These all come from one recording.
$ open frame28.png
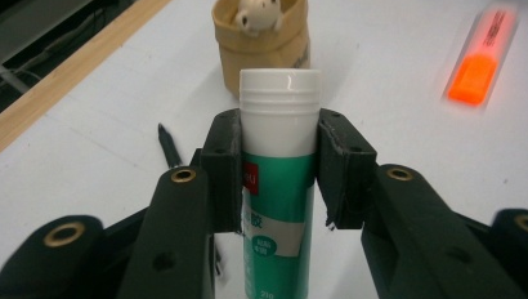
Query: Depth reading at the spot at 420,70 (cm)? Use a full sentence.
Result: From the viewpoint of this photo, the spot at 420,70 is 24.6 cm away.
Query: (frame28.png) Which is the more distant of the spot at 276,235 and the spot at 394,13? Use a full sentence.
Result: Of the spot at 276,235 and the spot at 394,13, the one sitting further away is the spot at 394,13.
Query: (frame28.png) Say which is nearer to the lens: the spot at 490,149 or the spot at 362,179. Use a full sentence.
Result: Comparing the spot at 490,149 with the spot at 362,179, the nearer to the camera is the spot at 362,179.
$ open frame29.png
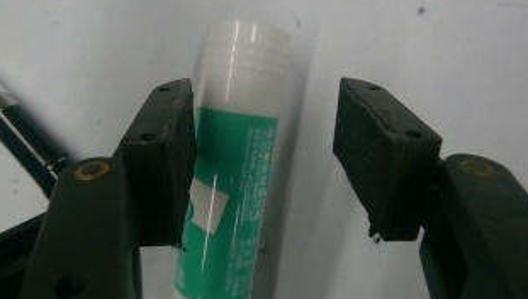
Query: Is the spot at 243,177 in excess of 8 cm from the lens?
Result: Yes.
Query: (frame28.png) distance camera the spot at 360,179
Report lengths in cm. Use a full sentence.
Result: The range from the camera to the spot at 360,179 is 7.5 cm.
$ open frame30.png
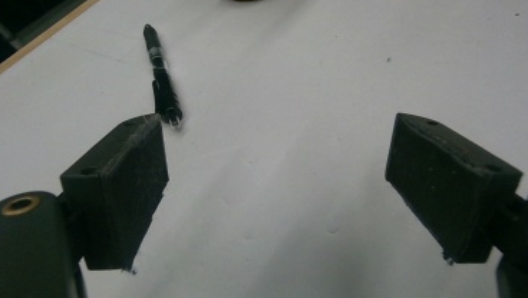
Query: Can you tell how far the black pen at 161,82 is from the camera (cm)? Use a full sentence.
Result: Measured from the camera, the black pen at 161,82 is 21.1 cm away.
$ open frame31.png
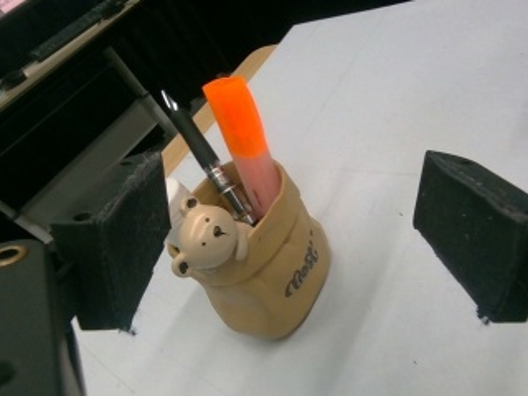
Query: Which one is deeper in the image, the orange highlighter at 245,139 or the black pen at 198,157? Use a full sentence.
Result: Of the black pen at 198,157 and the orange highlighter at 245,139, the one farther from the camera is the black pen.
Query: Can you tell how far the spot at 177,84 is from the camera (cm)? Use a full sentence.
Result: In this image, the depth of the spot at 177,84 is roughly 216.9 cm.
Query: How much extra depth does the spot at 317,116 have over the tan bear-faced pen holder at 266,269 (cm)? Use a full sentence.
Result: The range offset of the spot at 317,116 beyond the tan bear-faced pen holder at 266,269 is 17.6 cm.
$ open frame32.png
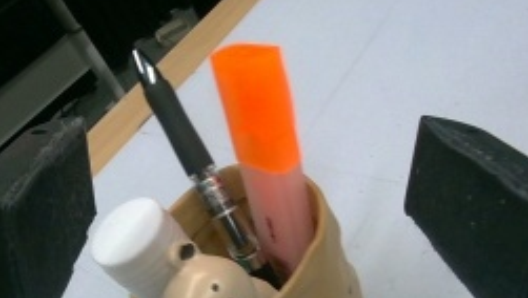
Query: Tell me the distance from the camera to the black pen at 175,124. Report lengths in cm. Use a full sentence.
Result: The black pen at 175,124 is at a depth of 17.4 cm.
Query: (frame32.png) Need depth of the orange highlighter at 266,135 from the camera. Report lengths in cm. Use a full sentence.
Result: The range from the camera to the orange highlighter at 266,135 is 14.6 cm.
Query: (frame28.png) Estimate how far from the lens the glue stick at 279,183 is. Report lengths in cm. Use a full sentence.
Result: The image puts the glue stick at 279,183 at a depth of 9.1 cm.
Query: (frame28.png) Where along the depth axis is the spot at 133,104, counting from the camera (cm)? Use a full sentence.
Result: The spot at 133,104 lies at roughly 28.7 cm from the camera.
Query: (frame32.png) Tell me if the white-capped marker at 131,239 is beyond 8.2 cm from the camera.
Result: Yes.
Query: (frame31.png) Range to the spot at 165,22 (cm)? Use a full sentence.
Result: The spot at 165,22 appears at a camera distance of 205.4 cm.
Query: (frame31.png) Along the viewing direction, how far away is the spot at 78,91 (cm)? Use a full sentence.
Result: The estimated depth of the spot at 78,91 from the camera is 152.0 cm.
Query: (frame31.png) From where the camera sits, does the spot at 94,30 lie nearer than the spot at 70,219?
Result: No.
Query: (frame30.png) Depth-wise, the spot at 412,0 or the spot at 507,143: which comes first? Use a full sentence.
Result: Of the spot at 412,0 and the spot at 507,143, the camera is closer to the spot at 507,143.
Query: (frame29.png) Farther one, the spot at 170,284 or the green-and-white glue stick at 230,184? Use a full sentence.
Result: Of the spot at 170,284 and the green-and-white glue stick at 230,184, the one farther from the camera is the spot at 170,284.
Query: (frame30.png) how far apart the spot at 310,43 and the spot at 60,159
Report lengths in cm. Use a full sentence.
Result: distance from the spot at 310,43 to the spot at 60,159 is roughly 18.3 cm
